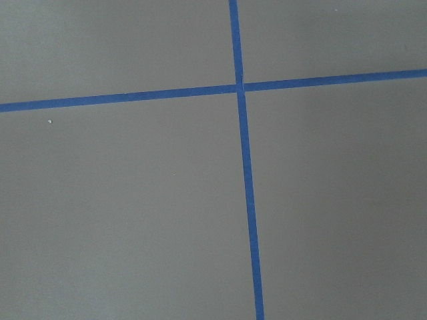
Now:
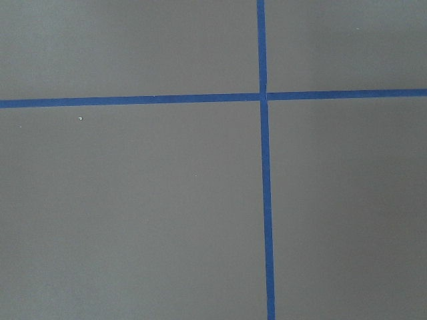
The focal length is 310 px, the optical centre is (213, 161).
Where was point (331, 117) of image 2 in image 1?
[313, 106]
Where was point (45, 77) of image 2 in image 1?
[10, 80]
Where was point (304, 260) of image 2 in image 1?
[291, 256]
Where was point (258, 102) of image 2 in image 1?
[235, 94]
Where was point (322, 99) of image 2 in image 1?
[302, 87]
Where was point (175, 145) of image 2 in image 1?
[150, 144]
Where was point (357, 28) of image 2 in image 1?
[336, 9]
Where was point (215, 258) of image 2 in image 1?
[198, 259]
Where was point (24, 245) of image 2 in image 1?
[1, 256]
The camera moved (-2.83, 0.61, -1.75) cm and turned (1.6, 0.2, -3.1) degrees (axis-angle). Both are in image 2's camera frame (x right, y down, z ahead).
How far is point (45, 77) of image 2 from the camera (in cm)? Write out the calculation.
In image 1: (10, 80)
Lens distortion: small
Corrected for the turn = (10, 80) rotated by (-1.6, -0.2, 3.1) degrees = (14, 78)
Parallax in x = 14 − 45 = -31 px
Pixels from centre = 14 − 213 = -199 px
Depth = (focal length × move right − pixels from centre × move ahead) ÷ parallax = (310 × (-2.83) − (-199) × (-1.75)) ÷ (-31) = (-877.3 − 348.25) ÷ (-31) = -1225.55 ÷ (-31) = 39.5 cm
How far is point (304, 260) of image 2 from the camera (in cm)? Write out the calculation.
In image 1: (291, 256)
Lens distortion: small
Corrected for the turn = (291, 256) rotated by (-1.6, -0.2, 3.1) degrees = (285, 270)
Parallax in x = 285 − 304 = -19 px
Pixels from centre = 285 − 213 = 72 px
Depth = (focal length × move right − pixels from centre × move ahead) ÷ parallax = (310 × (-2.83) − 72 × (-1.75)) ÷ (-19) = (-877.3 − (-126)) ÷ (-19) = -751.3 ÷ (-19) = 39.5 cm
